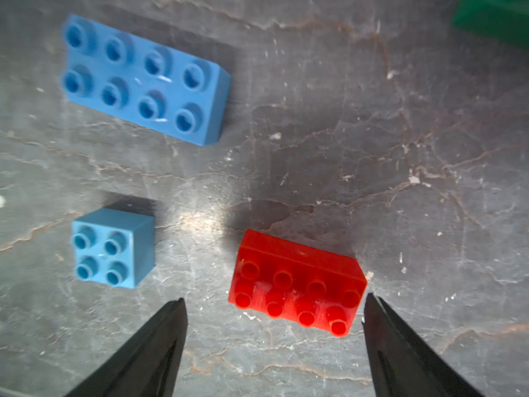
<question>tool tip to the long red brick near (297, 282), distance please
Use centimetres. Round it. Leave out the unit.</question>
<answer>2</answer>
